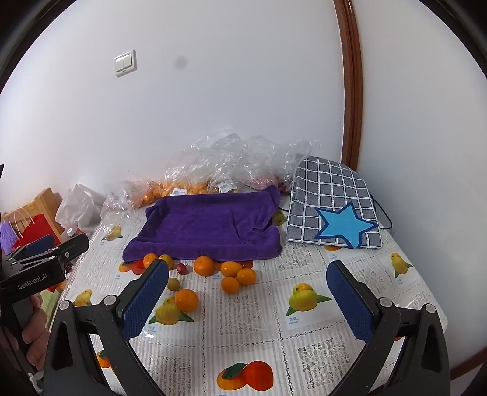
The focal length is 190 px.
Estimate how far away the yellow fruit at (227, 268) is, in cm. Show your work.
Physical size ≈ 4.0 cm
Edges: (220, 268), (241, 269)
Apparent size = sqrt((241 - 220)^2 + (269 - 268)^2) = 21 px
Distance = focal length * physical size / apparent size = 190 * 4.0 / 21 = 36.2 cm
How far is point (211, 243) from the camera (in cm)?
42.6
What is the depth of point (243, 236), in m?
0.43
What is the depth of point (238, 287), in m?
0.32
